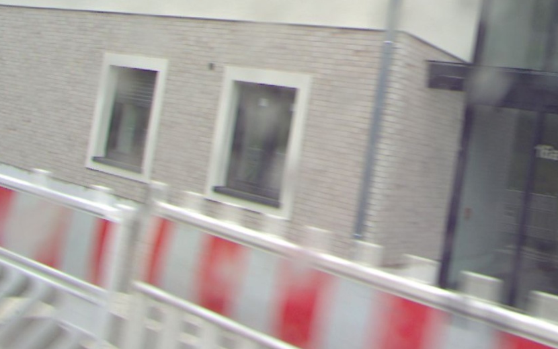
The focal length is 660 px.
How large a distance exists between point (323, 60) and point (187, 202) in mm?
2660

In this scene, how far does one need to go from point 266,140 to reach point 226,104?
72cm

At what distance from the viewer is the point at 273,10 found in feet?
26.9

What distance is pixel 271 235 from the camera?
8.01 meters

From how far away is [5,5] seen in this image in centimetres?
1222

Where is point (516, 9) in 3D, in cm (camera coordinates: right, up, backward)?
(344, 232, -916)

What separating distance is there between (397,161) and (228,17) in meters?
3.05

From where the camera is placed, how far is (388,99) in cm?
704

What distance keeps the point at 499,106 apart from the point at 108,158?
18.9 feet

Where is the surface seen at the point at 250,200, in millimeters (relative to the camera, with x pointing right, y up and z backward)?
(-317, -294, -8260)

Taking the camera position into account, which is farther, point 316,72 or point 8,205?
point 8,205

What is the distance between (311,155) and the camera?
7691mm

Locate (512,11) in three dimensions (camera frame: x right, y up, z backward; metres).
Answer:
(3.35, 2.28, -9.09)

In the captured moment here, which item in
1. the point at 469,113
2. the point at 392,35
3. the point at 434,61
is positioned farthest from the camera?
the point at 469,113

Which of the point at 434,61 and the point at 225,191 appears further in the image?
the point at 225,191

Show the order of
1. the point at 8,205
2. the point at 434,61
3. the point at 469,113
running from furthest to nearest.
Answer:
1. the point at 8,205
2. the point at 469,113
3. the point at 434,61

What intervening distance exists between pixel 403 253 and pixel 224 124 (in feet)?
9.15

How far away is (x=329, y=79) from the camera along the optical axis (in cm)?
757

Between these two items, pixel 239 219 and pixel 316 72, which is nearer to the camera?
pixel 316 72

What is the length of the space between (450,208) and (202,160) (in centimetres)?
323

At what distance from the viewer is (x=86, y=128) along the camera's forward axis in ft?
34.5

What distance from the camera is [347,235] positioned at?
728cm

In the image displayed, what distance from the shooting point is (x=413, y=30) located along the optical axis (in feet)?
23.3
